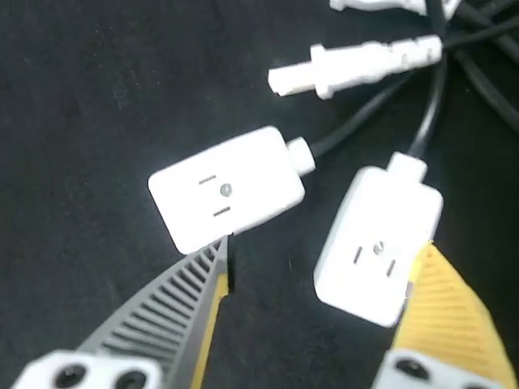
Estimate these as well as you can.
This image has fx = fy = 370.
[request] Could you tell me how far apart the plug near column 388, row 214 and the white corded connector near column 334, row 69 really are in inches? Round it.
[reply] Roughly 2 inches in a straight line.
[request] Length of the plug near column 388, row 214 (longest side) in inches? Round it.
[reply] around 2 inches
[request] Can you tell how far the plug near column 388, row 214 is from the camera in inches? Round it.
[reply] Somewhere near 5 inches.
